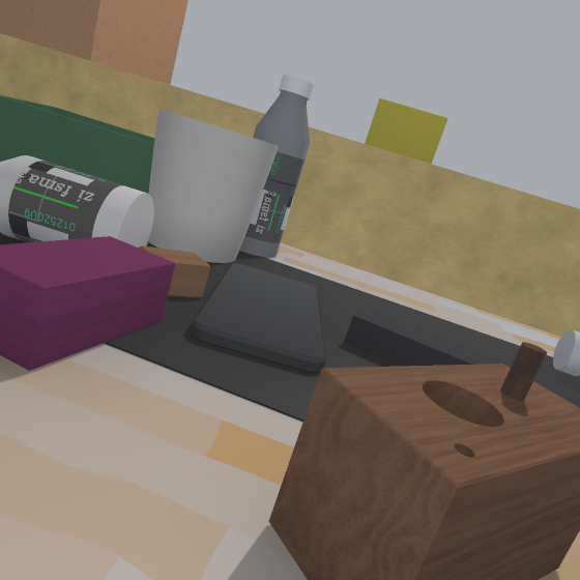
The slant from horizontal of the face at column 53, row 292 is 89 deg.
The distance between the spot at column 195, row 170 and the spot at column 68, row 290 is 20 cm.
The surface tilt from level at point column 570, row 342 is 90 deg.
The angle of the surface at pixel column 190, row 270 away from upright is 0 deg.
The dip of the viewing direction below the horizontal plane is 15 deg.
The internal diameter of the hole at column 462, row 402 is 2 cm.
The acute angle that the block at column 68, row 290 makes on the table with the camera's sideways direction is 69 deg.
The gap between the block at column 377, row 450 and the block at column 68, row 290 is 10 cm.
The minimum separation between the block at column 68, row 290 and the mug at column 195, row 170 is 12 cm.
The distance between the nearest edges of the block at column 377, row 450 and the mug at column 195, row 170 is 25 cm.
